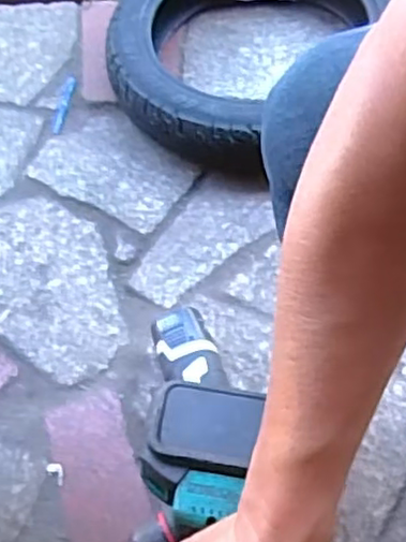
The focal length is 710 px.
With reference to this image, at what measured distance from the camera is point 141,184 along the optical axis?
2.595 ft

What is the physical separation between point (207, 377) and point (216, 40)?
1.599 feet

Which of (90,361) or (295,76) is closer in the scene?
(295,76)

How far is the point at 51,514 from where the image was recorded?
0.61 metres

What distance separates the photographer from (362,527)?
0.57m

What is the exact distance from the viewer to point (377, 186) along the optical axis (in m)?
0.27

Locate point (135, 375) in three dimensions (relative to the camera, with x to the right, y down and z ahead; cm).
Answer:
(-6.3, 9.8, 67.3)

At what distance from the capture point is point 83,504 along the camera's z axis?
2.017 feet

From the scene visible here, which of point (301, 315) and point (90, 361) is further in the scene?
point (90, 361)

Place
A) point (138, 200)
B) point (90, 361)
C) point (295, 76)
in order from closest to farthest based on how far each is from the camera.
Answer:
point (295, 76) → point (90, 361) → point (138, 200)

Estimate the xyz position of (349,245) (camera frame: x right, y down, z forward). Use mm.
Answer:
(59, -10, 284)

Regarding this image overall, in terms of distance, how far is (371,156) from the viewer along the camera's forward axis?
269 mm

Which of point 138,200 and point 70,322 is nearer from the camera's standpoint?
point 70,322

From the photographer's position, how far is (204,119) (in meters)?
0.74

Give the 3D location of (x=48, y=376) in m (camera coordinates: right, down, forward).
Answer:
(-0.146, 0.100, 0.682)

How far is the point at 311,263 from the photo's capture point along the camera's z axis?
0.960 ft

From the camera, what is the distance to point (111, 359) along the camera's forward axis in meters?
0.68

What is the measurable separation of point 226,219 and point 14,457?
315mm

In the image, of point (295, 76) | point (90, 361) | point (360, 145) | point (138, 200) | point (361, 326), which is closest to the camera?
point (360, 145)

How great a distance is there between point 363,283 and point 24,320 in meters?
0.49

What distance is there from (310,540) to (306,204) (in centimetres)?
15.2

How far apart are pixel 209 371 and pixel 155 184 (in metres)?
0.26

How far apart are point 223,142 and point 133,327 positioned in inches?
8.38
